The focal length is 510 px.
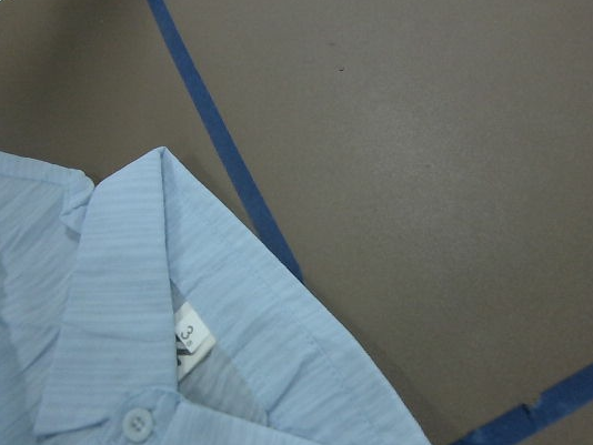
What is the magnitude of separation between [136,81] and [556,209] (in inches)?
9.39

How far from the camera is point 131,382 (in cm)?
21.3

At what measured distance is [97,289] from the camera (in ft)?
0.80

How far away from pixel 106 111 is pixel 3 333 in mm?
131

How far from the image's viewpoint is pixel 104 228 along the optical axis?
0.833 feet

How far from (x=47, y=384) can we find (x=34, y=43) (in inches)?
9.35

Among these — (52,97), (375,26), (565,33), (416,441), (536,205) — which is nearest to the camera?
(416,441)

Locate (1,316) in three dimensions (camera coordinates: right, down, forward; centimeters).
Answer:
(-13.9, 4.5, 24.9)

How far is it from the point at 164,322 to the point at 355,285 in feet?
0.28

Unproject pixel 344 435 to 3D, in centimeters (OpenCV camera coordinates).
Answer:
(1.7, 7.5, 18.1)

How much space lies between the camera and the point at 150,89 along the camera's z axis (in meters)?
0.30

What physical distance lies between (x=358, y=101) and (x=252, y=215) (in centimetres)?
8.0

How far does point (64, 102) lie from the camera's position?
0.31 m

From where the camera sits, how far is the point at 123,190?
10.23 inches

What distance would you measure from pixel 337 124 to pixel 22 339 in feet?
0.58

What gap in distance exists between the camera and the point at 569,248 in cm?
19.4

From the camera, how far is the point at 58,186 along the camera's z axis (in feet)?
0.92

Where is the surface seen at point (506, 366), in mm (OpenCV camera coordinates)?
(74, 51, 179)

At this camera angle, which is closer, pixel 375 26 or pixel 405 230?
pixel 405 230

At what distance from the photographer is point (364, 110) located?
25.6 cm

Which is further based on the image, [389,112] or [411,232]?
[389,112]

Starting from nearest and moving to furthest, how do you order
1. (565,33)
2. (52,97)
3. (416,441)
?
(416,441) < (565,33) < (52,97)

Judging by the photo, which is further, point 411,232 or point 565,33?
point 565,33
